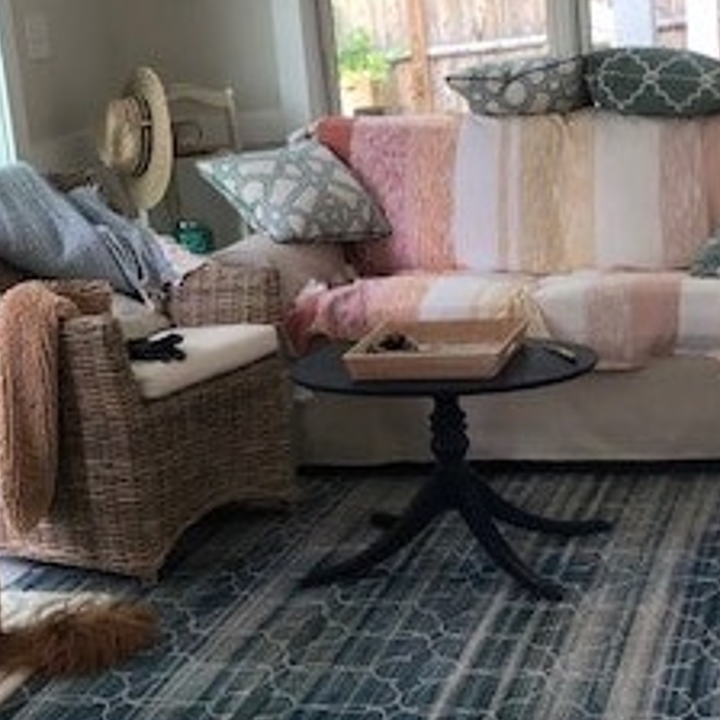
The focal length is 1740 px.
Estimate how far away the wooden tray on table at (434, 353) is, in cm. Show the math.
Opposite edges: (343, 354), (518, 348)
True span ≈ 37.0 cm
Apparent span = √((518 - 343)² + (354 - 348)²) = 175 px
Depth = focal length × true span / apparent span = 1740 × 37.0 / 175 = 367.9 cm
